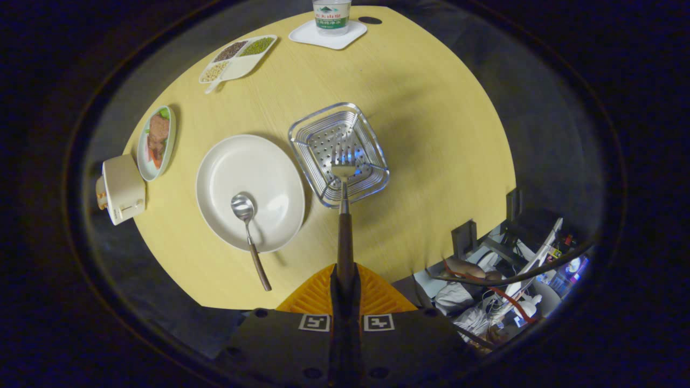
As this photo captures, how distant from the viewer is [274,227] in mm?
275

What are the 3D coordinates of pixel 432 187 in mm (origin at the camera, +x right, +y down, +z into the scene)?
(143, -26, 278)

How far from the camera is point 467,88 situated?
0.230 meters

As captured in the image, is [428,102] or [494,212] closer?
[428,102]

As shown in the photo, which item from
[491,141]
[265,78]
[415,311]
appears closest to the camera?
[415,311]

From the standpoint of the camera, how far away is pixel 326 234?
0.945ft

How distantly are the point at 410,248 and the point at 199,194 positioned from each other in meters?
0.406

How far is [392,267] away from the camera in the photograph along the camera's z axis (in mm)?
314

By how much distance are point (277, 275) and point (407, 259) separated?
0.260 meters

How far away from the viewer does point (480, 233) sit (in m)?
0.314

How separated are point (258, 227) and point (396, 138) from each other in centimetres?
28.6

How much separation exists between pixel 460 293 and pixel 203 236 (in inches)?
47.65

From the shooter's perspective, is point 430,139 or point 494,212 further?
point 494,212

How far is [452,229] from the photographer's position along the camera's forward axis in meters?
0.303

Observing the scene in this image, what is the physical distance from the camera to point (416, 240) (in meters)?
0.301

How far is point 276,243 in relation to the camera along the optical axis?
269 mm

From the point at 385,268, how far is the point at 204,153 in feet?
1.426

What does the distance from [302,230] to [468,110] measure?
410 millimetres

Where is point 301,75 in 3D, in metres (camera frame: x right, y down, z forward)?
(-0.081, -0.250, 0.221)

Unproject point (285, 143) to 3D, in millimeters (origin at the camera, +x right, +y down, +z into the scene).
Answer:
(-98, -104, 251)

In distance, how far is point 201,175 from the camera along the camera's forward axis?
0.739ft

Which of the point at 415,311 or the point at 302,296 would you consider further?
the point at 302,296

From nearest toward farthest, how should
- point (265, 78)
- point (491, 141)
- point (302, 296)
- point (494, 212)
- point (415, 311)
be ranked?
point (415, 311) → point (302, 296) → point (265, 78) → point (491, 141) → point (494, 212)
